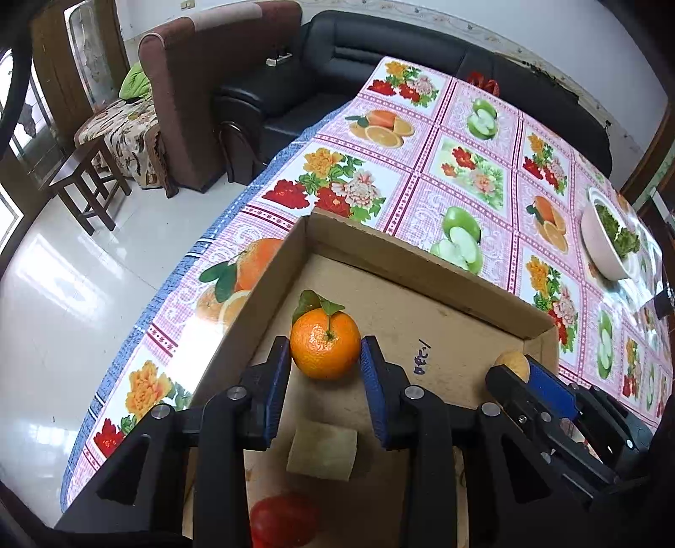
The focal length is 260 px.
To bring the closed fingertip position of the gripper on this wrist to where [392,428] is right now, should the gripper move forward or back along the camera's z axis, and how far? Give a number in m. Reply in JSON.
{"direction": "back", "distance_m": 0.065}

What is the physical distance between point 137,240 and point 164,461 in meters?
1.445

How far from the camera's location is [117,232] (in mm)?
1131

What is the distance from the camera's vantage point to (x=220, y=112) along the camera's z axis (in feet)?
3.070

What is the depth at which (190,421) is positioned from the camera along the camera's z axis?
6.6 centimetres

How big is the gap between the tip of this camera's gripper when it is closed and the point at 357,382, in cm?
3.6

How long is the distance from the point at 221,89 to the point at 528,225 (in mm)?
1199

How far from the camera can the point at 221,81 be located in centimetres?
85.7

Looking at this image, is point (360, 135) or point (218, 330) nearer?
point (218, 330)

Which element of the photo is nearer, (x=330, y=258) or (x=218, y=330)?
(x=218, y=330)

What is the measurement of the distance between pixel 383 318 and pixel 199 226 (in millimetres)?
1215

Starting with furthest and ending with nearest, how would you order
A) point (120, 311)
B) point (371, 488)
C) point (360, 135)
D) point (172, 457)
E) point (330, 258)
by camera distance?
point (120, 311), point (360, 135), point (330, 258), point (371, 488), point (172, 457)

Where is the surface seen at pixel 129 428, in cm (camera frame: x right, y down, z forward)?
(-12.9, 10.1, 11.3)

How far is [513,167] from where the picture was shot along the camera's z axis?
0.853 feet

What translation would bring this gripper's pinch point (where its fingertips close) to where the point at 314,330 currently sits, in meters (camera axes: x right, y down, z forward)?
(-0.004, -0.011, -0.018)

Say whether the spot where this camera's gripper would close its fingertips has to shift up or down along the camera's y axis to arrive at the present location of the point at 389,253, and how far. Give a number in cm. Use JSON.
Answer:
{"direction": "up", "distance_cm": 4.8}

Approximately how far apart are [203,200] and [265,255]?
4.157ft

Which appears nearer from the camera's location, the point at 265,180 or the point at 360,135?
the point at 265,180

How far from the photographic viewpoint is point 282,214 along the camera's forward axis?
0.200 m

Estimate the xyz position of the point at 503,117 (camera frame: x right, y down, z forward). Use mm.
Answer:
(268, -239, 267)

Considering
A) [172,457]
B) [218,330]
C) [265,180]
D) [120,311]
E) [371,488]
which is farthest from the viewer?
[120,311]

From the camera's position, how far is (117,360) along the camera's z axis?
140mm

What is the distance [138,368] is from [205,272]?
3.39 inches

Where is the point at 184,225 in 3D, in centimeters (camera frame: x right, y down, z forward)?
(-70.0, -25.4, 115.2)

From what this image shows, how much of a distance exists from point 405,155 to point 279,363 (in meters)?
0.242

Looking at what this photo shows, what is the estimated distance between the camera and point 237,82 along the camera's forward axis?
861 millimetres

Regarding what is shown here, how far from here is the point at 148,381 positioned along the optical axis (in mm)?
132
